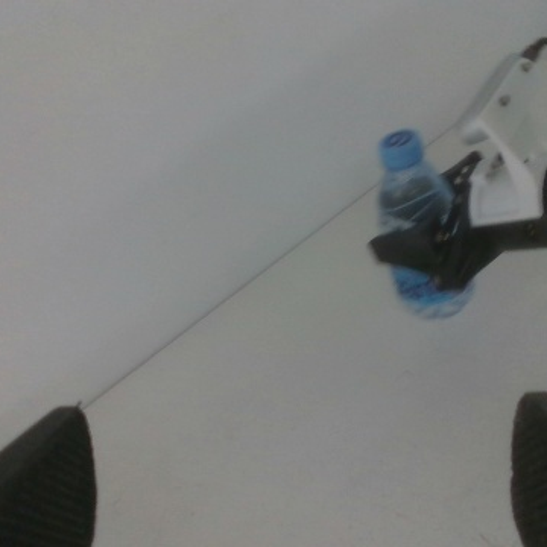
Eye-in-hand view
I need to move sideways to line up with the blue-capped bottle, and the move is 9.2 cm to the right.
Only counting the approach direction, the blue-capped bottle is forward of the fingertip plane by 38.1 cm.
